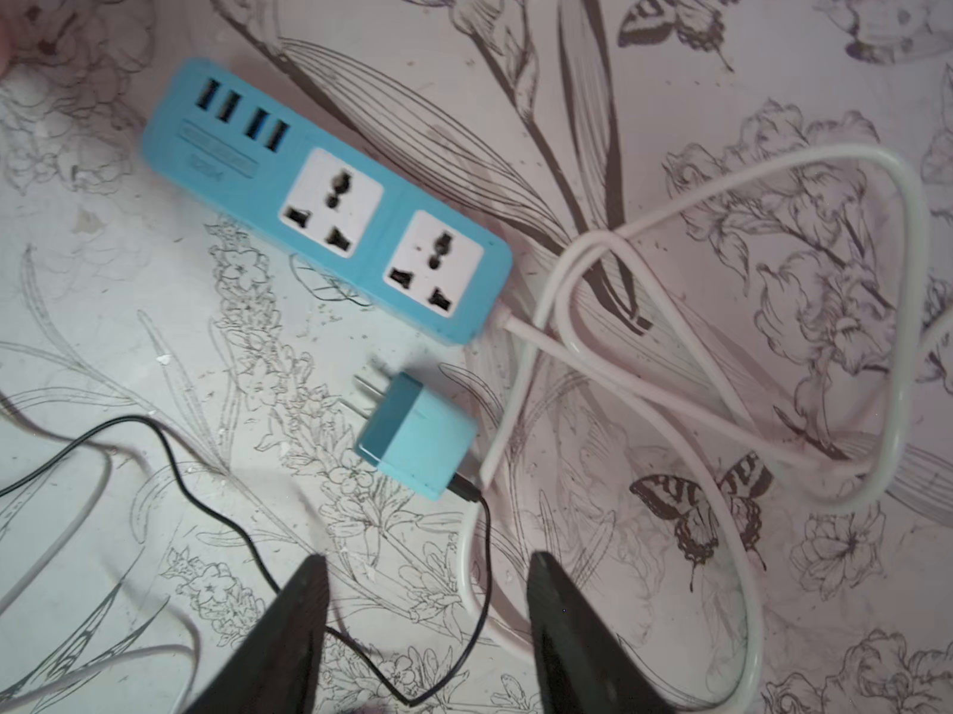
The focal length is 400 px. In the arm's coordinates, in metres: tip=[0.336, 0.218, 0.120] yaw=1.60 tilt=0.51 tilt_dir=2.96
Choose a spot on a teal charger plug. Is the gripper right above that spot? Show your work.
Teal charger plug: at (416, 437)
Spot straight below the gripper: (409, 479)
Gap right in the image ≈ 0.004 m
Gap up in the image ≈ 0.018 m
Image right, in the arm's axes = (cos(yaw), sin(yaw)) = (cos(1.60), sin(1.60)) = (-0.029, 1.000)
Image up, in the arm's axes = (-sin(yaw), cos(yaw)) = (-1.000, -0.029)
Move = gap right × image right + gap up × image up = 0.004 × (-0.029, 1.000) + 0.018 × (-1.000, -0.029) = (-0.018, 0.003) m
New position = tip + move = (0.336, 0.218) + (-0.018, 0.003) = (0.318, 0.221) m
Distance to move = √((-0.018)² + 0.003²) = 0.018 m
Lined up (within 0.02 m)? 0.018 < 0.02, so yes
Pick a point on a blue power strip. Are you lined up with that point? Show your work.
Blue power strip: at (230, 142)
Spot straight below the gripper: (409, 479)
Gap right in the image ≈ -0.075 m
Gap up in the image ≈ 0.132 m
Image right, in the arm's axes = (cos(yaw), sin(yaw)) = (cos(1.60), sin(1.60)) = (-0.029, 1.000)
Image up, in the arm's axes = (-sin(yaw), cos(yaw)) = (-1.000, -0.029)
Move = gap right × image right + gap up × image up = -0.075 × (-0.029, 1.000) + 0.132 × (-1.000, -0.029) = (-0.130, -0.079) m
New position = tip + move = (0.336, 0.218) + (-0.130, -0.079) = (0.206, 0.139) m
Distance to move = √((-0.130)² + (-0.079)²) = 0.152 m
Lined up (within 0.02 m)? 0.152 ≥ 0.02, so no
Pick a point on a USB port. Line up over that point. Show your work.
USB port: at (214, 85)
Spot straight below the gripper: (409, 479)
Gap right in the image ≈ -0.082 m
Gap up in the image ≈ 0.155 m
Image right, in the arm's axes = (cos(yaw), sin(yaw)) = (cos(1.60), sin(1.60)) = (-0.029, 1.000)
Image up, in the arm's axes = (-sin(yaw), cos(yaw)) = (-1.000, -0.029)
Move = gap right × image right + gap up × image up = -0.082 × (-0.029, 1.000) + 0.155 × (-1.000, -0.029) = (-0.153, -0.086) m
New position = tip + move = (0.336, 0.218) + (-0.153, -0.086) = (0.183, 0.132) m
Distance to move = √((-0.153)² + (-0.086)²) = 0.176 m
Lined up before moving (within 0.02 m)? 0.176 ≥ 0.02, so no
